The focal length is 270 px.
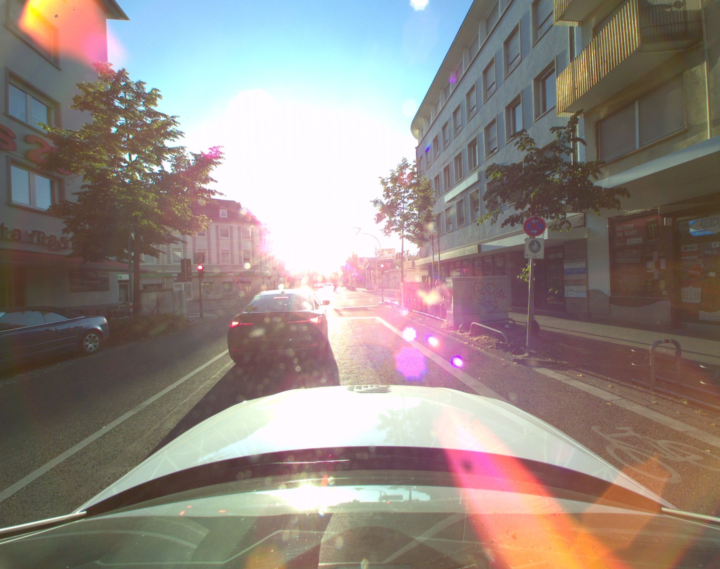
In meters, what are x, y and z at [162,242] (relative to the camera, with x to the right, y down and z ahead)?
(-9.23, -1.82, 12.30)

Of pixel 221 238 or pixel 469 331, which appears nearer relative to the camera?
pixel 469 331

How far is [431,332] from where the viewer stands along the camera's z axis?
8.33m

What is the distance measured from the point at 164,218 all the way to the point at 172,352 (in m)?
5.57

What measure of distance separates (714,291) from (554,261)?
5579 mm

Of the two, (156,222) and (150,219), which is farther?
(156,222)

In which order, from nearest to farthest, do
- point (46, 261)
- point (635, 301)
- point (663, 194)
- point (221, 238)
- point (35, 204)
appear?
point (663, 194), point (635, 301), point (46, 261), point (35, 204), point (221, 238)

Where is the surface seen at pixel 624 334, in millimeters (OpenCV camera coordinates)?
(6410, 1263, 6645)

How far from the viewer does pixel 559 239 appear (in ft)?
31.1

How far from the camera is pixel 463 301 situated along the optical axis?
8.91 meters

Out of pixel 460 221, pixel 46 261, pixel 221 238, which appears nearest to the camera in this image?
pixel 46 261

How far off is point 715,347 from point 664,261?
2932mm

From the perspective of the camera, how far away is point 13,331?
544 cm

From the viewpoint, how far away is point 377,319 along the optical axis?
11504 millimetres

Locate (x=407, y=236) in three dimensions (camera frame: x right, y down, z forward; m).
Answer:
(2.53, -2.74, 16.13)

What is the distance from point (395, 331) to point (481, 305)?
3015mm

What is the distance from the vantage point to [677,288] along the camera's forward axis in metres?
7.02

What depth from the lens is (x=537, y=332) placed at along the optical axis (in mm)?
6630

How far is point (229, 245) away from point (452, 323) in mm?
38547

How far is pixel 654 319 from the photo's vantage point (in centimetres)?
755

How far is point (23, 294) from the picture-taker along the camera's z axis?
9.66m

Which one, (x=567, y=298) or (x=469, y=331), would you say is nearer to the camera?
(x=469, y=331)

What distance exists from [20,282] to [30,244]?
1.39 meters
